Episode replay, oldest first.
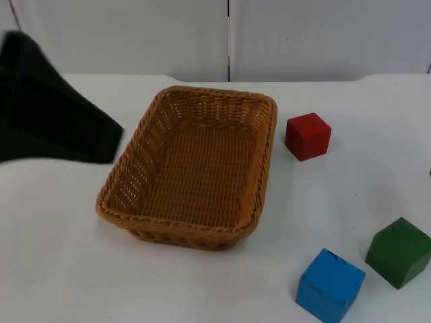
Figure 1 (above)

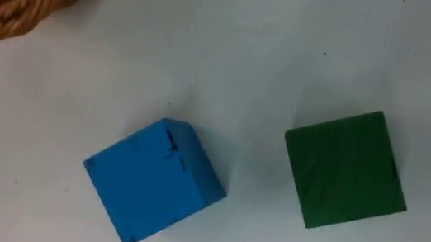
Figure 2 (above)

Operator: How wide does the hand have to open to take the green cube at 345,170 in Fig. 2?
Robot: about 4.8 cm
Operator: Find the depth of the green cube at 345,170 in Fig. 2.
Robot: about 23.9 cm
